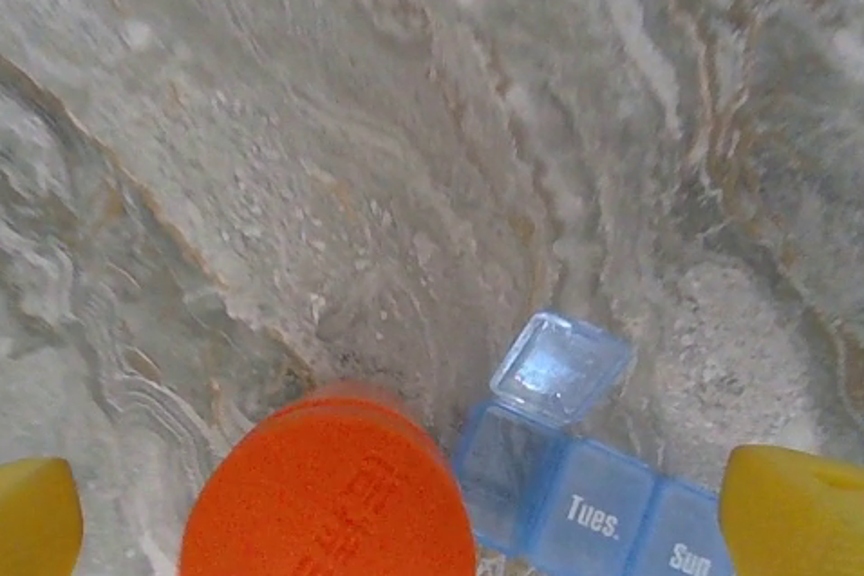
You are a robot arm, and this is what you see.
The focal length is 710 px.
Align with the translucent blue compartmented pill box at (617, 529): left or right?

right

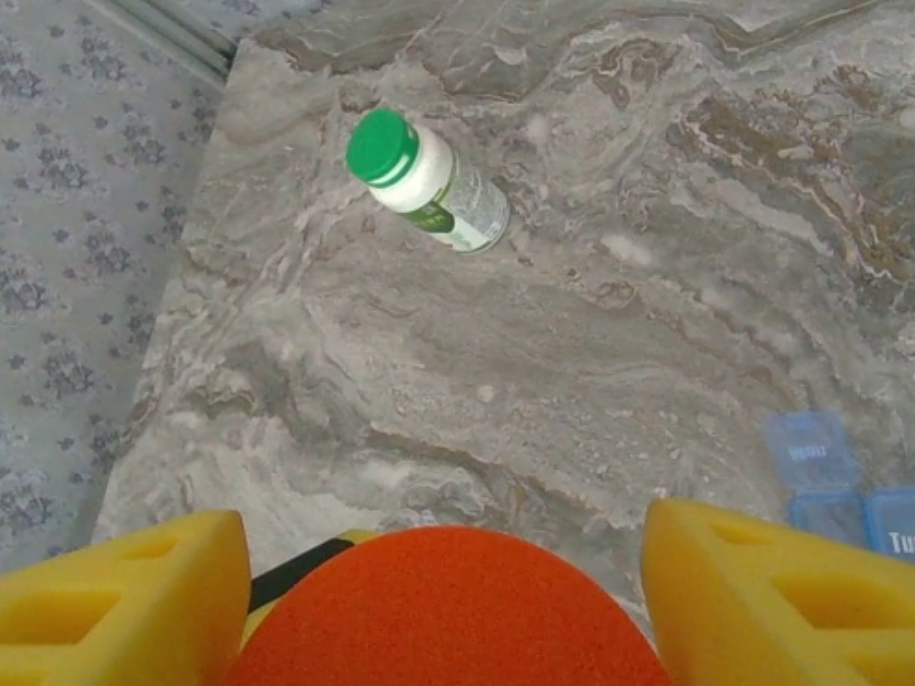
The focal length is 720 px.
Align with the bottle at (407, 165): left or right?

left

